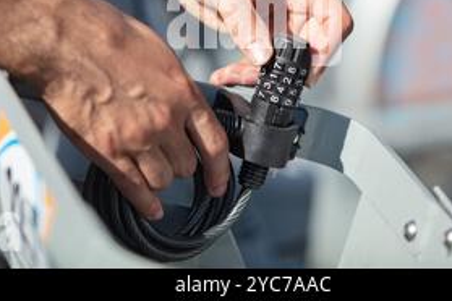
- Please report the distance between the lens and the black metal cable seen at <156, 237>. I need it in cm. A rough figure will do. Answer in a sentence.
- The camera sees the black metal cable seen at <156, 237> at a depth of 154 cm.
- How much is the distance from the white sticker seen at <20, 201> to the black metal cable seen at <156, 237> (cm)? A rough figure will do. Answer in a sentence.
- Measured in 3D, the distance from the white sticker seen at <20, 201> to the black metal cable seen at <156, 237> is 14 cm.
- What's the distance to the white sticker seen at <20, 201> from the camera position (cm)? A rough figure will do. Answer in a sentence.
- The distance between the lens and the white sticker seen at <20, 201> is 145 cm.
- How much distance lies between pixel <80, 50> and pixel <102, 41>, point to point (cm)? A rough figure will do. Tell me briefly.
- Pixel <80, 50> and pixel <102, 41> are 2 cm apart.
